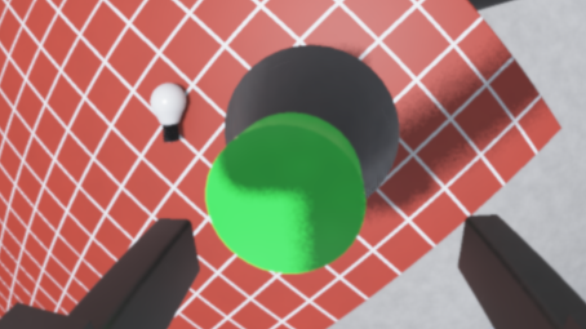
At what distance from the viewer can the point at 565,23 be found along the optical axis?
0.943 meters

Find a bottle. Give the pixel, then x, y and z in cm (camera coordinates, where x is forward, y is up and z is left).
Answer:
(293, 163), at (6.1, 0.0, 0.0)

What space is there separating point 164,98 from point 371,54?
151 millimetres

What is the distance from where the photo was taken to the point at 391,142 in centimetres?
10.8

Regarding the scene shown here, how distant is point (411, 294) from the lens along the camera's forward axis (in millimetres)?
1354

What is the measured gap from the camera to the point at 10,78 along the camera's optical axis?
28.1 centimetres

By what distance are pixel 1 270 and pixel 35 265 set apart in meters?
0.103

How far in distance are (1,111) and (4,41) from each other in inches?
2.98

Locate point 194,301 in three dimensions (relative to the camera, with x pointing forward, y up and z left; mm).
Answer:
(325, -136, 102)

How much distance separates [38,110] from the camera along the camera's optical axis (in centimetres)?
28.7

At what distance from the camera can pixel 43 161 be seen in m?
0.303

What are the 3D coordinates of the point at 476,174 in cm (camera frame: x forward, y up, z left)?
(25.2, -0.8, -14.6)

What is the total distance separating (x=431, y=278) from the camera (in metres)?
1.318

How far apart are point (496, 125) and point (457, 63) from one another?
0.058 m

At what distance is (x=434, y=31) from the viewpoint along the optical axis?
0.739ft

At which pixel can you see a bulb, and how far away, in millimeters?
[168,109], 242 millimeters
